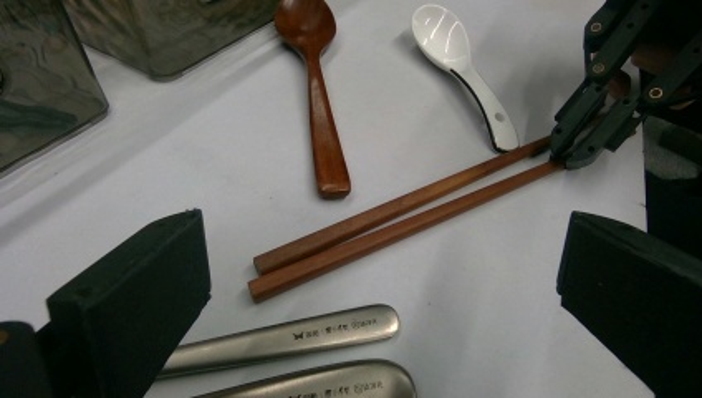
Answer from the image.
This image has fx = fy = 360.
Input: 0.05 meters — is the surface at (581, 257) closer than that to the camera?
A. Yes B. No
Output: B. No
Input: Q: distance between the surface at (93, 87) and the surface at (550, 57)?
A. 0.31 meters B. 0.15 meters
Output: A. 0.31 meters
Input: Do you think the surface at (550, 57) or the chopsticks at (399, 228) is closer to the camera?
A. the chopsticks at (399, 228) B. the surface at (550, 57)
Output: A. the chopsticks at (399, 228)
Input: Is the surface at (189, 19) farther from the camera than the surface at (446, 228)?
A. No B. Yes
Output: B. Yes
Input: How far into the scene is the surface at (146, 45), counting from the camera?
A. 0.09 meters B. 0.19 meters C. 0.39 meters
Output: B. 0.19 meters
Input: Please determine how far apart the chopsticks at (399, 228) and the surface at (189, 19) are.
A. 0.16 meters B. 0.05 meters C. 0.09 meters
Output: A. 0.16 meters
